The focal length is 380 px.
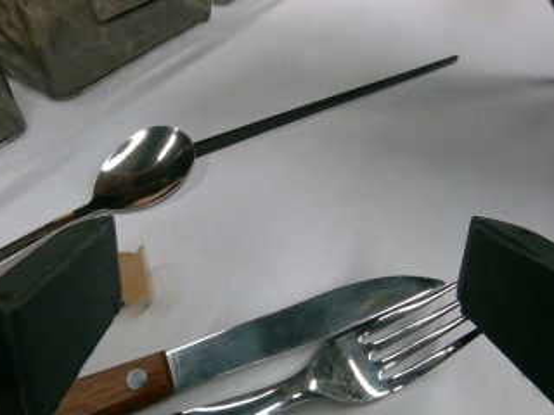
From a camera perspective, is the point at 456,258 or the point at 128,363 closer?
the point at 128,363

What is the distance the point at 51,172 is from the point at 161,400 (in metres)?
0.117

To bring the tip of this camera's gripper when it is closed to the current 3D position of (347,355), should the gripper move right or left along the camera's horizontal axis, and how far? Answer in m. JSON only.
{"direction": "right", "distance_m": 0.020}

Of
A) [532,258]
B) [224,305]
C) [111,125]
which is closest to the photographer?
[532,258]

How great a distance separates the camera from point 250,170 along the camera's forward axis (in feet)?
0.613

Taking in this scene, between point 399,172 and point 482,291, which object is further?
point 399,172

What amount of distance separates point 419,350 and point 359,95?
163 mm

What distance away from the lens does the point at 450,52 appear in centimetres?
30.3

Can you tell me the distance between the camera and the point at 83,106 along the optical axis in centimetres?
20.3

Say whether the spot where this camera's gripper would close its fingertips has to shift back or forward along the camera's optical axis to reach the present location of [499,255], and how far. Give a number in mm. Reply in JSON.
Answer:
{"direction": "back", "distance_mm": 40}

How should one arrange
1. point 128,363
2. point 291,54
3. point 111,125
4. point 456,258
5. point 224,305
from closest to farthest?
1. point 128,363
2. point 224,305
3. point 456,258
4. point 111,125
5. point 291,54

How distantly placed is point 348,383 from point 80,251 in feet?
0.305

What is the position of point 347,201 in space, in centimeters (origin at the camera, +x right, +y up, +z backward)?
(3.3, 0.3, -18.1)

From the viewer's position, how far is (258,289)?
0.474 feet

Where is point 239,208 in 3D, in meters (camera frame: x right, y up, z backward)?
(-0.017, 0.000, -0.170)

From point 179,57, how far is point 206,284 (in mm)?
172

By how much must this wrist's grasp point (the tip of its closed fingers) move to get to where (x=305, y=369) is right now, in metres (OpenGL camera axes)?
(0.006, -0.045, -0.009)

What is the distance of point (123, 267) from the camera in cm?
12.9

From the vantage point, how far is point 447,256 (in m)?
0.167

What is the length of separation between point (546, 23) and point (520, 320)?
0.416 m

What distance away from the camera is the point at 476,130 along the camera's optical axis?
23.5 cm

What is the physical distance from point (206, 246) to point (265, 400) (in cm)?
6.4

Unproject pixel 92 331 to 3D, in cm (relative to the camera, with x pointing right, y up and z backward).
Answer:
(-3.8, -2.6, -7.5)

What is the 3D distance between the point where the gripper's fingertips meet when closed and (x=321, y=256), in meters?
0.049

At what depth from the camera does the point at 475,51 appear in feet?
1.020

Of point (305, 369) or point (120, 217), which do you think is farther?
point (120, 217)

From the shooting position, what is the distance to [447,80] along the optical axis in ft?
0.895
